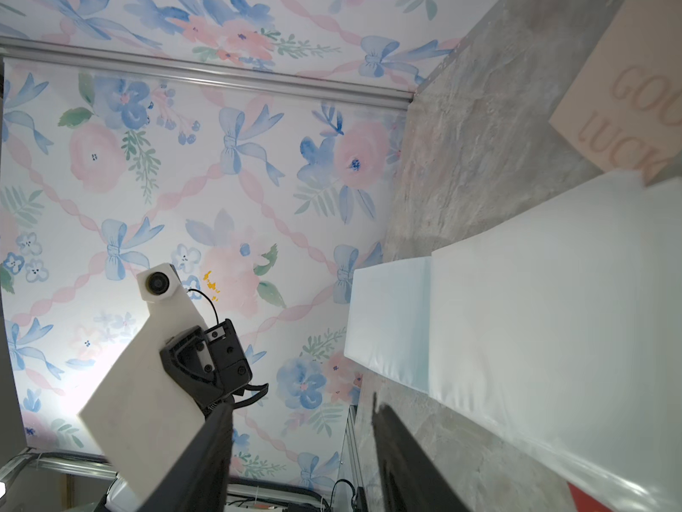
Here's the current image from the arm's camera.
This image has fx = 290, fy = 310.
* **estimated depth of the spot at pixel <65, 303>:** 66.5 cm
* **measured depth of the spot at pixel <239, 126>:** 65.7 cm
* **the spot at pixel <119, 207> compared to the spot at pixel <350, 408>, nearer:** the spot at pixel <119, 207>
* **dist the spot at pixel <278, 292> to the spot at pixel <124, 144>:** 49.9 cm
